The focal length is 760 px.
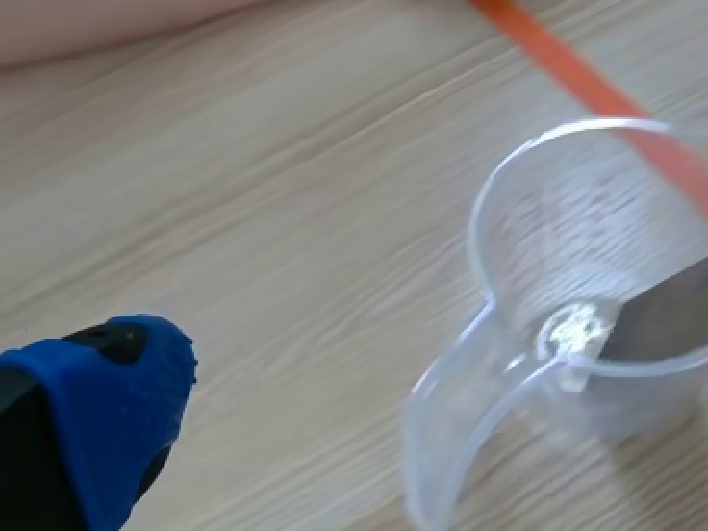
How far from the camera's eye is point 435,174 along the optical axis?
0.364 metres

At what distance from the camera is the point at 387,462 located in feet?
0.940

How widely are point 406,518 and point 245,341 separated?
0.107m

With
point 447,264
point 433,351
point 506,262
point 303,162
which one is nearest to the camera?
point 506,262

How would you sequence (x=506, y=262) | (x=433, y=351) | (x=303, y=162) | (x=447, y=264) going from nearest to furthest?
(x=506, y=262) < (x=433, y=351) < (x=447, y=264) < (x=303, y=162)

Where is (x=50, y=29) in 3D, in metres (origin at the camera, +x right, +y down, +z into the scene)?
(-0.167, -0.130, 0.447)

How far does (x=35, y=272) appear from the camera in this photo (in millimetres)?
379

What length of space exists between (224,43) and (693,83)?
25.9cm

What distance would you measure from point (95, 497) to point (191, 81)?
1.220ft

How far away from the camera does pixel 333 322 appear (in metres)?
0.328

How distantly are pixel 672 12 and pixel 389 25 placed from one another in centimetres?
15.4

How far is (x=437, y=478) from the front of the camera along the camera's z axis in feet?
0.898

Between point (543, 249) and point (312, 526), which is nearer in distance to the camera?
point (312, 526)

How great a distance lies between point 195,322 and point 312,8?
8.40 inches

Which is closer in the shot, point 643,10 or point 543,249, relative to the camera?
point 543,249

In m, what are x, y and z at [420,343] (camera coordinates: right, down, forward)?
(0.028, 0.033, 0.314)

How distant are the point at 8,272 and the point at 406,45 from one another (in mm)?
235

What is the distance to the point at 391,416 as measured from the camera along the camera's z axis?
29.8cm

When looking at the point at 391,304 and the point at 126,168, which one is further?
the point at 126,168

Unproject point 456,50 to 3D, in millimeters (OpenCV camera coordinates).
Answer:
(56, -115, 412)

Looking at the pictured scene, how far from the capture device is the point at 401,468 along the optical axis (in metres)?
0.284

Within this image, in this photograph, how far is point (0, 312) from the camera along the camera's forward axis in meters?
0.369

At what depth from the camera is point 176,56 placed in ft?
1.484
